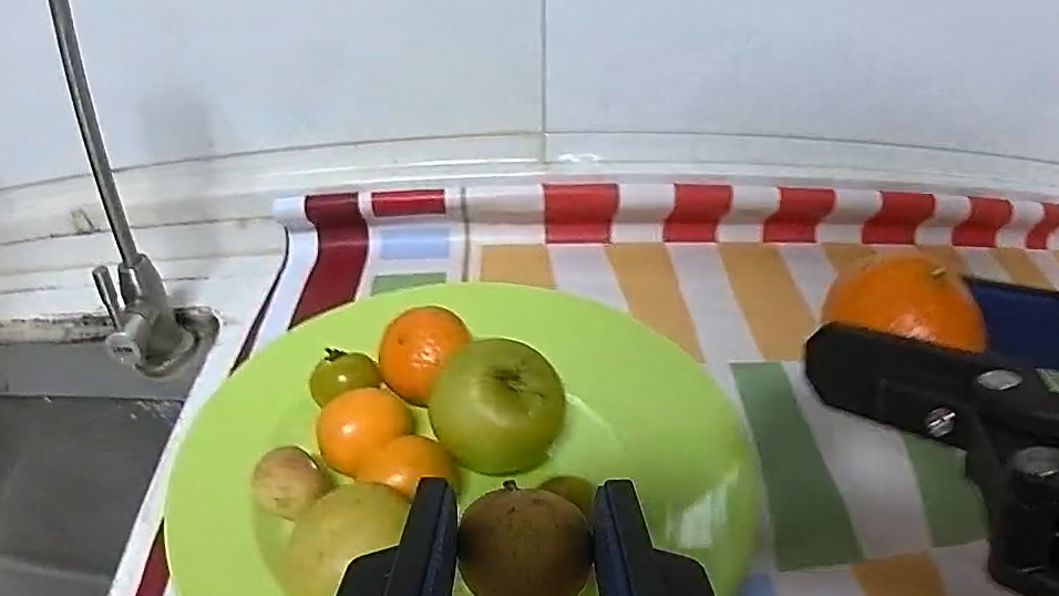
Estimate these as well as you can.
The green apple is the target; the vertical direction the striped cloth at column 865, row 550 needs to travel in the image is up.
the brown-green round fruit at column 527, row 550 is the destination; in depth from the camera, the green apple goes closer
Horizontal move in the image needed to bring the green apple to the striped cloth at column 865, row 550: right.
